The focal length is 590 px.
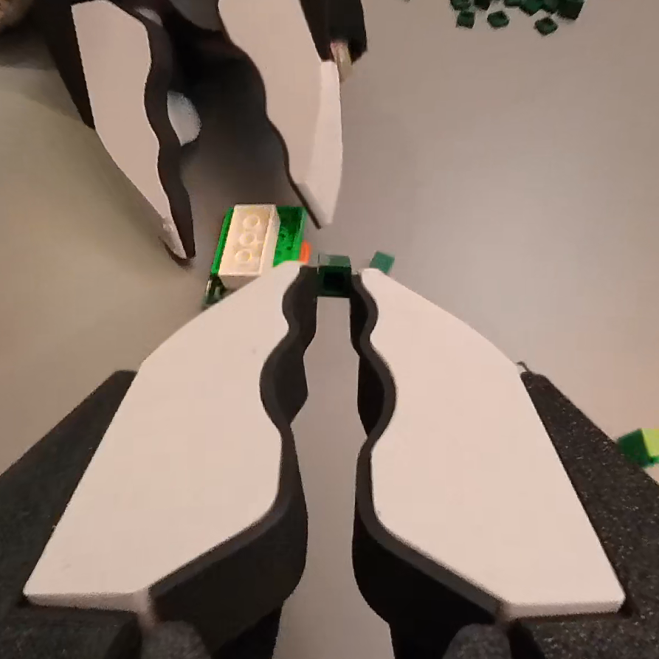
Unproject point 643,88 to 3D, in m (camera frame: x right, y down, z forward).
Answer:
(0.144, -0.112, 0.271)

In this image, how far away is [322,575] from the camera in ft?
0.637

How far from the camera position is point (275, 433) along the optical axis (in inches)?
3.27

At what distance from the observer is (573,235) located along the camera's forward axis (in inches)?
9.53

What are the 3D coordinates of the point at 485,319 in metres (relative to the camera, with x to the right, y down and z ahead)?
(0.060, -0.004, 0.228)

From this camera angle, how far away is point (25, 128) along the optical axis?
0.859 ft

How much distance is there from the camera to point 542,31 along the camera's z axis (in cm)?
28.3

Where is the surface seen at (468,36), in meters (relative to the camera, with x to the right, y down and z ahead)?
(0.067, -0.142, 0.283)

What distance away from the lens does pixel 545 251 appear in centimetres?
23.9

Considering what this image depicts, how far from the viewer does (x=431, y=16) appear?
28.8 centimetres

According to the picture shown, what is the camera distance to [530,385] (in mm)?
93

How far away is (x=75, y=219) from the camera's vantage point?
24.4 centimetres

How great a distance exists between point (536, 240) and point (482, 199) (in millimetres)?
28
